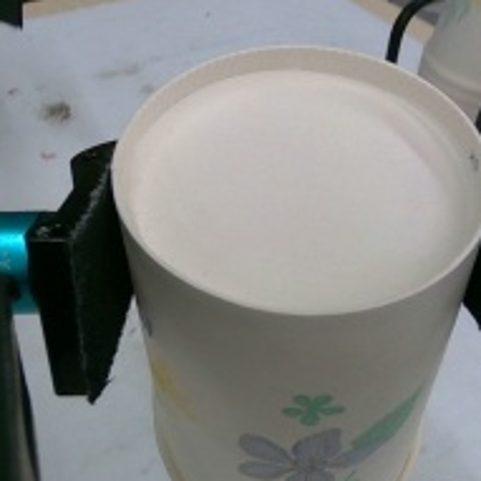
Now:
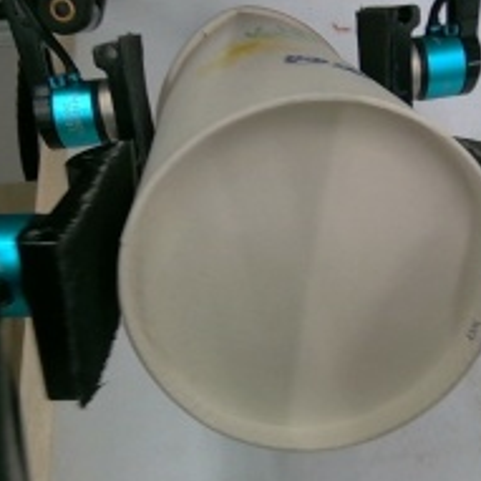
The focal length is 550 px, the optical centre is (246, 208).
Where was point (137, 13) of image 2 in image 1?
out of view
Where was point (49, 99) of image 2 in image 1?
moved
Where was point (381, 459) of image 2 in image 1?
[95, 458]
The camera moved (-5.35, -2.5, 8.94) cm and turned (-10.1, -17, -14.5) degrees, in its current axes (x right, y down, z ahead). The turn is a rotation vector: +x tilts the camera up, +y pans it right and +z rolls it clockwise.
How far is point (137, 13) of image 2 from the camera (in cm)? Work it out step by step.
In image 1: out of view, so can't triangulate
Depth by eye ≈ 31.6 cm
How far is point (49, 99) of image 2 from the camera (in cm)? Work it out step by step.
In image 1: it moved, so can't triangulate
Depth by eye ≈ 12.1 cm
